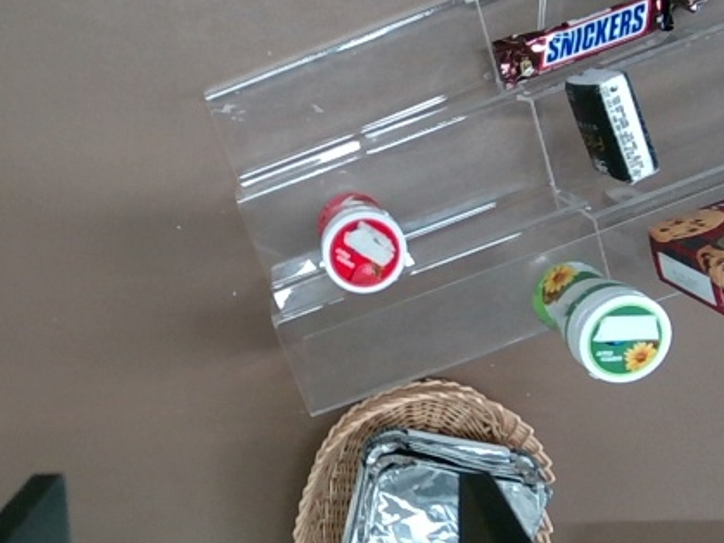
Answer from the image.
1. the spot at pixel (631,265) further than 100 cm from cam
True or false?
False.
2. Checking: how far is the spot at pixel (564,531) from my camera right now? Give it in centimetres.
Looks like 69 cm.
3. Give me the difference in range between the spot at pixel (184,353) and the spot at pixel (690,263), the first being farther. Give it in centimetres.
19 cm farther.
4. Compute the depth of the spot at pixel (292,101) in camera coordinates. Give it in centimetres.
Depth: 55 cm.
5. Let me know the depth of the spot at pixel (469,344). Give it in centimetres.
I'd say 51 cm.
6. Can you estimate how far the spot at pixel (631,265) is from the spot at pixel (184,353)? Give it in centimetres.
The distance is about 37 cm.
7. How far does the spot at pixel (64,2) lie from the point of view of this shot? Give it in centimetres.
I'd estimate 52 cm.
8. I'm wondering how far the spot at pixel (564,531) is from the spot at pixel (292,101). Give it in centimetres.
My estimate is 48 cm.
